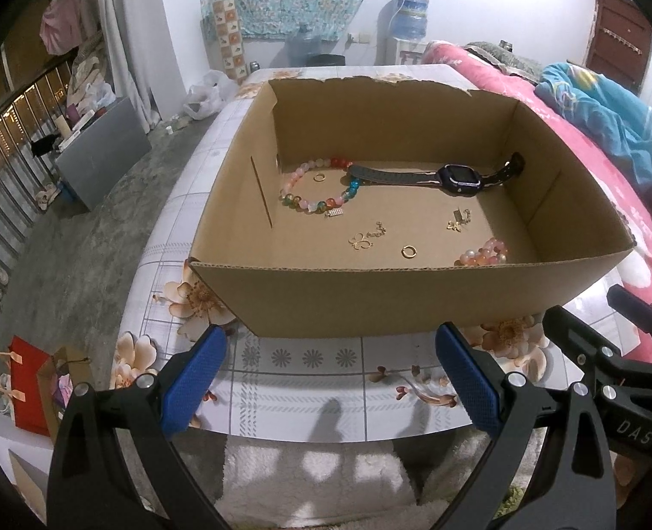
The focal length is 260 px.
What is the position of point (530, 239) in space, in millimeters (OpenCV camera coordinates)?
(233, -27, 231)

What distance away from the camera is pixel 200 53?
128.8 cm

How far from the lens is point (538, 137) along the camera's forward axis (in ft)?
0.612

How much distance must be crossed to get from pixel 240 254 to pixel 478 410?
0.487ft

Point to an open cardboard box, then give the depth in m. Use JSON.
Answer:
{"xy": [373, 294], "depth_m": 0.118}

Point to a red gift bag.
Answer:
[26, 389]

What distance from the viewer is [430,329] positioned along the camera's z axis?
0.600 ft

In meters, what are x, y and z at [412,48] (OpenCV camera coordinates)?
(0.619, -1.557, 1.337)

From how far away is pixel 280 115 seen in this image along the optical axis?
244mm

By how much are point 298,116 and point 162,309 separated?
23.7 cm

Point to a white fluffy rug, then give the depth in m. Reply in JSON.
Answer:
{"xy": [313, 474], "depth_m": 0.186}

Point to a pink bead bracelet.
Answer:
(486, 254)

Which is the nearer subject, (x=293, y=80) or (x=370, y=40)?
(x=293, y=80)

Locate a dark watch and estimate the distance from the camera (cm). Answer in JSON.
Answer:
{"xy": [454, 180], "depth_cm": 25.9}

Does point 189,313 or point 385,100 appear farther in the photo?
point 385,100

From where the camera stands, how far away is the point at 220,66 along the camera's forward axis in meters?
1.486

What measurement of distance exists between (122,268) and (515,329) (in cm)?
111.4

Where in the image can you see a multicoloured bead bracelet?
(317, 188)

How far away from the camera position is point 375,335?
18.8 centimetres

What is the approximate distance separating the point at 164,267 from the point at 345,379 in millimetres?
201

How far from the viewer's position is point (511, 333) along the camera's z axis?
0.184m

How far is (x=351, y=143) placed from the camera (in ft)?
0.904

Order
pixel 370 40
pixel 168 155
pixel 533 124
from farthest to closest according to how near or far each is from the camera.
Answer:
pixel 370 40, pixel 168 155, pixel 533 124
